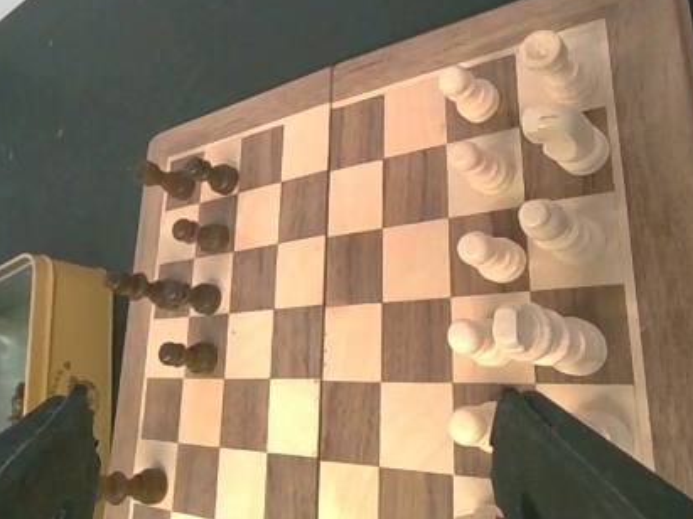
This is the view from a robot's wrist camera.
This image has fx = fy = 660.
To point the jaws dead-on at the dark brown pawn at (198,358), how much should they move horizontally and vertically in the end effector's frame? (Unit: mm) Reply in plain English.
The in-plane displacement from the gripper axis to the dark brown pawn at (198,358) amounts to 42 mm to the left and 133 mm down.

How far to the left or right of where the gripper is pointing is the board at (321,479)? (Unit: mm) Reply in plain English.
The lateral offset of the board at (321,479) from the gripper fingertips is 13 mm to the right.

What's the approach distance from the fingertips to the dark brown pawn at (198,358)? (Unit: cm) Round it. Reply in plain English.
The forward distance from the fingertips along the tool axis to the dark brown pawn at (198,358) is 18 cm.

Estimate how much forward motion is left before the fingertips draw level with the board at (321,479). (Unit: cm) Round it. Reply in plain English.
Looking down the gripper's axis, the fingertips are behind the board at (321,479) by 11 cm.

